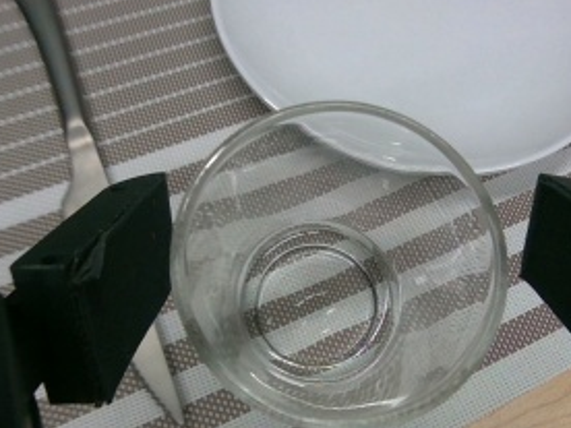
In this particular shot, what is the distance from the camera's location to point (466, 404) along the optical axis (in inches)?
6.56

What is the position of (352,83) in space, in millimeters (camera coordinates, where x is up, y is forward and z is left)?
(61, 210, -32)

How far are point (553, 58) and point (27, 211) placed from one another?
25.2cm

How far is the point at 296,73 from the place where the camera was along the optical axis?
0.675 feet

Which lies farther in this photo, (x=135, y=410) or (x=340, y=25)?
(x=340, y=25)

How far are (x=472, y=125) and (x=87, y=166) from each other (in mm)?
170

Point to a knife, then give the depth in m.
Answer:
(75, 131), 0.201 m

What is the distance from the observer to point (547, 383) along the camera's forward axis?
0.169m

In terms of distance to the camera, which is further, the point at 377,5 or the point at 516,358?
the point at 377,5

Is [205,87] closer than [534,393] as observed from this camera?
No

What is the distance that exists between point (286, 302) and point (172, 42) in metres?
0.140

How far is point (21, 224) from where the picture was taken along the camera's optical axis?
192 millimetres

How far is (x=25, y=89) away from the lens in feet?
0.704

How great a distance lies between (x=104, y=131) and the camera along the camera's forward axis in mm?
207

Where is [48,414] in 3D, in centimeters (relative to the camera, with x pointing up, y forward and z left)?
(-7.2, 16.7, 8.4)

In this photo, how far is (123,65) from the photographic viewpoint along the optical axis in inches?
8.67

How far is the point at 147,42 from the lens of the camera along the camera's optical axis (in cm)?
22.5

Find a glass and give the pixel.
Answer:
[340, 278]

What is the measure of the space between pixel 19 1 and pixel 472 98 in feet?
0.730
